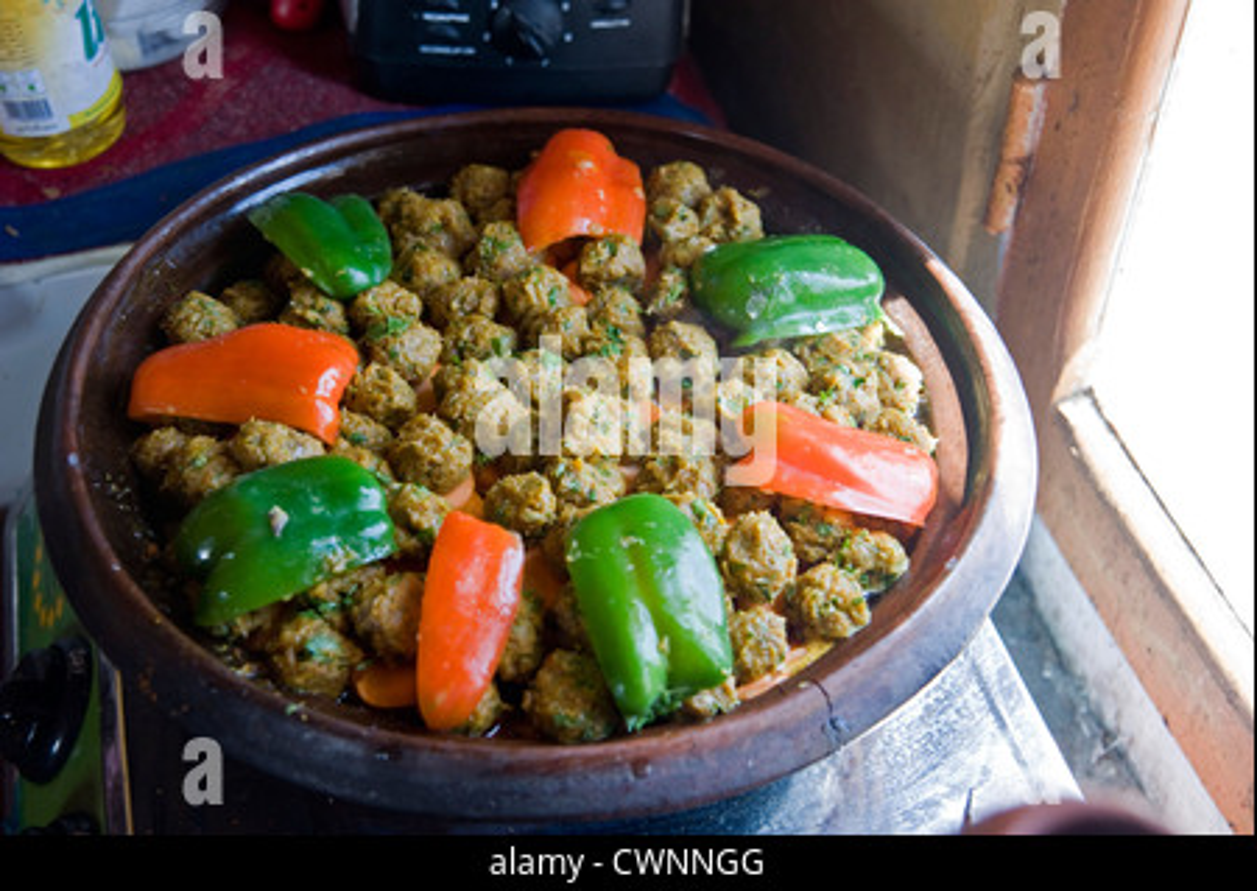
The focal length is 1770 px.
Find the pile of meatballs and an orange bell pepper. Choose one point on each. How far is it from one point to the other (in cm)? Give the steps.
Pile of meatballs: at (540, 492), depth ≈ 63.2 cm
Orange bell pepper: at (250, 378), depth ≈ 65.6 cm
Difference in the image plane ≈ 11.6 cm
Depth difference = 65.6 - 63.2 = 2.4 cm
Total distance = √(difference in the image plane² + depth difference²) = √(11.6² + 2.4²) = 11.8 cm
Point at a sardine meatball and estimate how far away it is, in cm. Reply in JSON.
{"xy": [571, 699], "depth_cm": 59.2}
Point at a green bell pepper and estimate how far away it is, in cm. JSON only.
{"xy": [649, 604], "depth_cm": 59.7}
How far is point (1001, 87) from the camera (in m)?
0.778
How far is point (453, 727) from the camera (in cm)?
59.0
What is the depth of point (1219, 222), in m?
0.800
